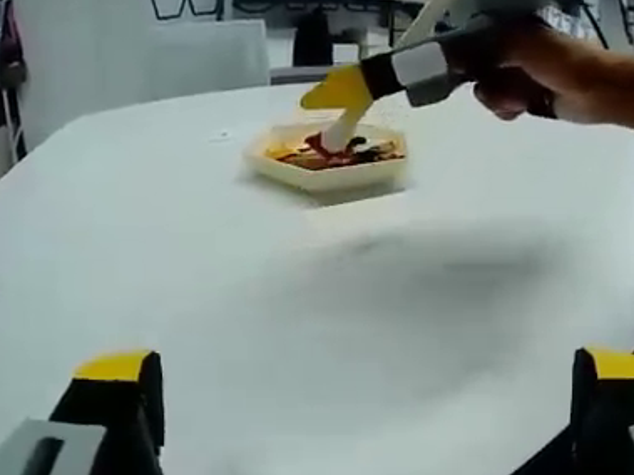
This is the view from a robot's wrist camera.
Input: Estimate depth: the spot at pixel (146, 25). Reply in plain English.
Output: Measured from the camera, the spot at pixel (146, 25) is 2014 mm away.
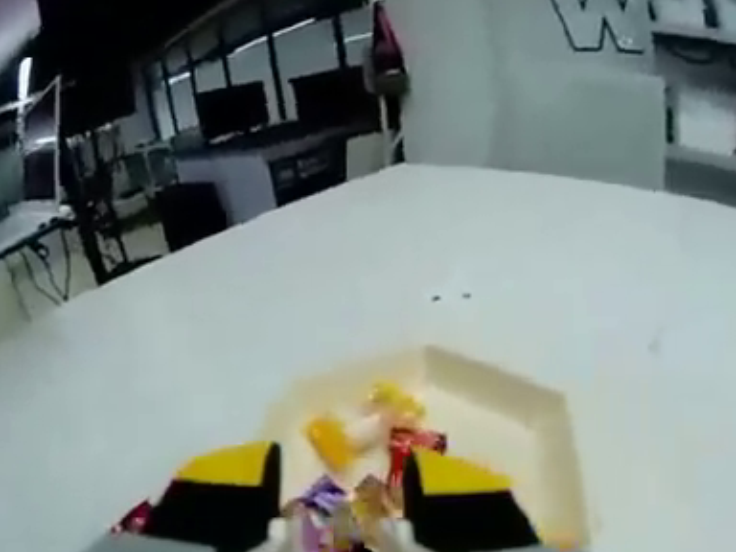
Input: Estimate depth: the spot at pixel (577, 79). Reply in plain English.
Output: Measured from the camera, the spot at pixel (577, 79) is 783 mm away.
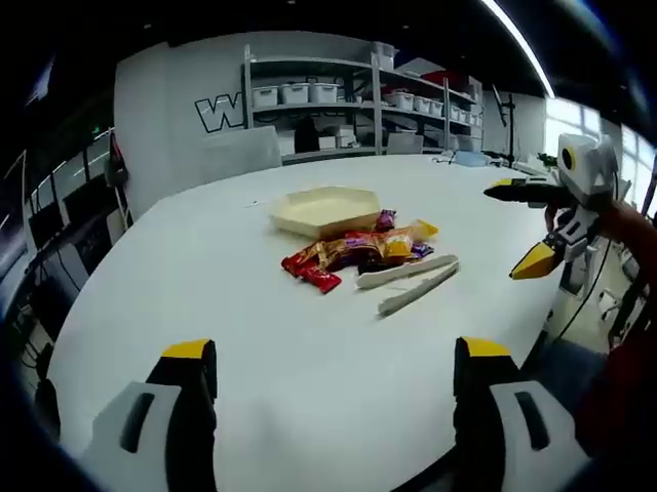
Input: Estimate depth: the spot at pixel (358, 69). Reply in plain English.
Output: Measured from the camera, the spot at pixel (358, 69) is 2032 mm away.
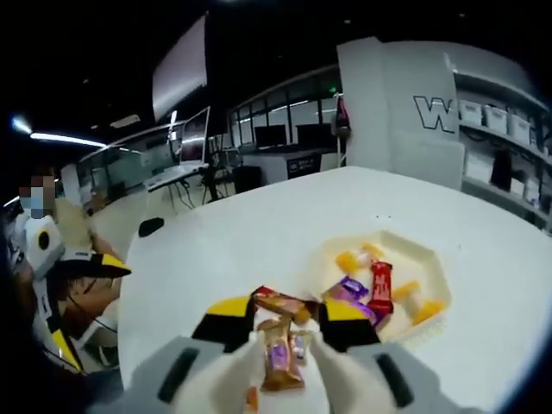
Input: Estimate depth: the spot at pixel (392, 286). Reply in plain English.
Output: Measured from the camera, the spot at pixel (392, 286) is 211 mm away.
